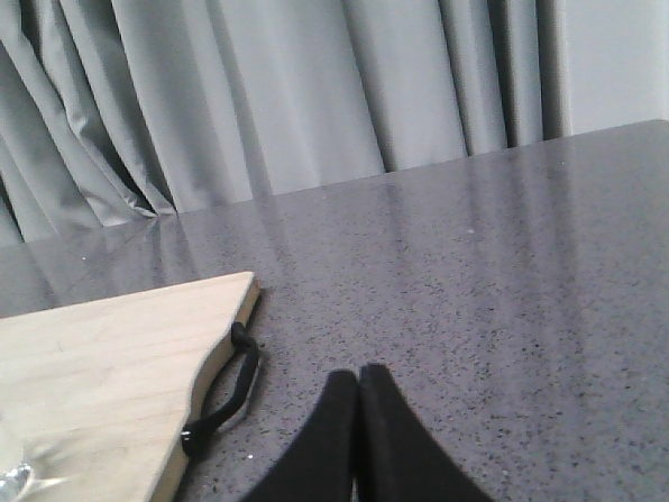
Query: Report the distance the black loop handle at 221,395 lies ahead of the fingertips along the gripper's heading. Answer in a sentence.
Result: In the gripper's forward direction, the gap from the tips to the black loop handle at 221,395 measures 168 millimetres.
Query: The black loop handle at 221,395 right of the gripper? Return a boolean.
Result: False
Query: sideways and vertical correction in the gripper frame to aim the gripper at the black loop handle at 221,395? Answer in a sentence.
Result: Aligning the claw with the black loop handle at 221,395 in the end effector's frame takes 78 millimetres left and 112 millimetres down.
